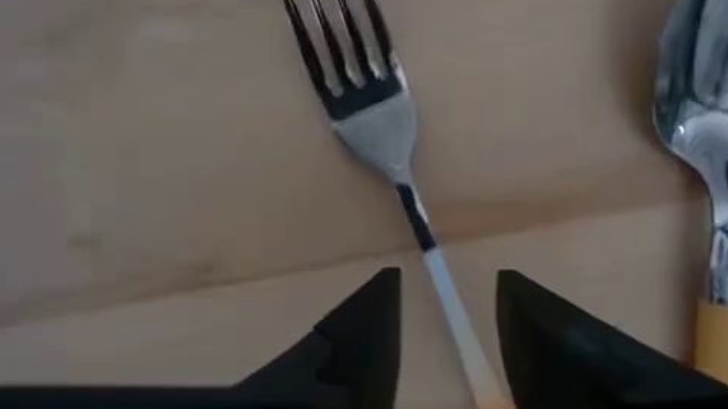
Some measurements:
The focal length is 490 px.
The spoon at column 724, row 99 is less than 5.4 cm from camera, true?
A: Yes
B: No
B

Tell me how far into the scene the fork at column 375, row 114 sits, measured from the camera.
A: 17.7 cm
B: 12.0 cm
B

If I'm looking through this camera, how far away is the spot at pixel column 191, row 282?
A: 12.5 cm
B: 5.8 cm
A

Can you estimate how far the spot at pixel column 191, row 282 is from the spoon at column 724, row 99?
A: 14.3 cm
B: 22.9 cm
A

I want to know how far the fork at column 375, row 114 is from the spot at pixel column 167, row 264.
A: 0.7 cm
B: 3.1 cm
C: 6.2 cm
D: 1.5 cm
C

